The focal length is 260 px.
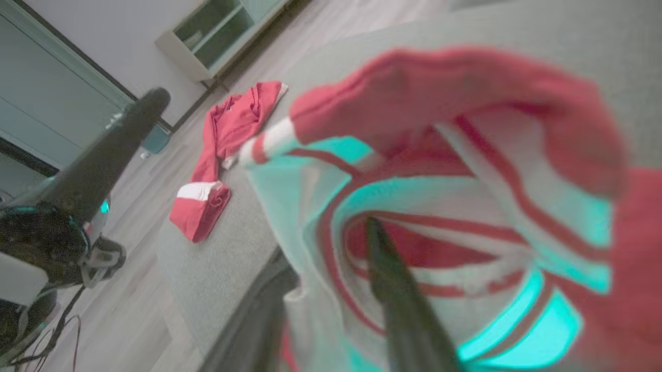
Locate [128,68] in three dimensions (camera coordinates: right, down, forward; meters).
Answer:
(-1.440, -0.981, 1.744)

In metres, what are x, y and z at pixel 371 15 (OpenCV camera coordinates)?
(0.220, -1.050, 1.371)

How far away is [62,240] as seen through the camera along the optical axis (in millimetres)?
125

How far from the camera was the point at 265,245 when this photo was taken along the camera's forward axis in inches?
9.33

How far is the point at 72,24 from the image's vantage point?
1.491m

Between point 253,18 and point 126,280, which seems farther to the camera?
point 253,18

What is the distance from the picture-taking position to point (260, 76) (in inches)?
68.56

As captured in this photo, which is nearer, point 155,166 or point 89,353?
point 89,353

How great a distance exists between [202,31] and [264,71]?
21.98 inches

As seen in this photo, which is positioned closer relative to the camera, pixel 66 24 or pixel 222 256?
pixel 222 256

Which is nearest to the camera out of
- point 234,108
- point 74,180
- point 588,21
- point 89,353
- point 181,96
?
point 74,180

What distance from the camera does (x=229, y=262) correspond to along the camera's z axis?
25.8cm

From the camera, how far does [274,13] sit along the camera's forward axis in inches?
77.48

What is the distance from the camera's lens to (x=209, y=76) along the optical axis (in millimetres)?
1825

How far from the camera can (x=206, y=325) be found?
0.249 m

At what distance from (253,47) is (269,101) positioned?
2395 mm

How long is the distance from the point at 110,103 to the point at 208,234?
2390 mm

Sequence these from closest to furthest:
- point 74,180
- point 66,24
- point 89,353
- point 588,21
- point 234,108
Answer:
point 74,180
point 588,21
point 234,108
point 89,353
point 66,24

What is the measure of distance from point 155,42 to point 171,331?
6.393 feet

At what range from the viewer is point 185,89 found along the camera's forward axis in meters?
2.002

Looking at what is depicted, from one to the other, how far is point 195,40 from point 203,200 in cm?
205.6

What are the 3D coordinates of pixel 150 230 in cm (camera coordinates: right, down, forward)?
(-97.1, 12.6, 134.8)

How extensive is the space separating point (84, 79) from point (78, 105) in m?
0.197
